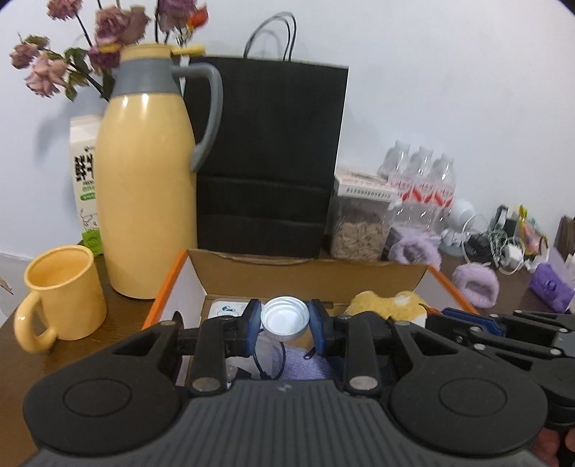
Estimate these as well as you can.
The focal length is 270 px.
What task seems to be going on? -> Reaching into a box of items
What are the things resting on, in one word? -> Table
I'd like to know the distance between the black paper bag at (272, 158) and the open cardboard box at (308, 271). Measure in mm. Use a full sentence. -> The black paper bag at (272, 158) and the open cardboard box at (308, 271) are 190 mm apart.
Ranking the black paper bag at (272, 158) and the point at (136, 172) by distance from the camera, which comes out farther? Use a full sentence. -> Between the point at (136, 172) and the black paper bag at (272, 158), the one that lies farther from the camera is the black paper bag at (272, 158).
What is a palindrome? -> A palindrome is a word or phrase that reads the same forwards and backwards.
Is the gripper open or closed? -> It looks open
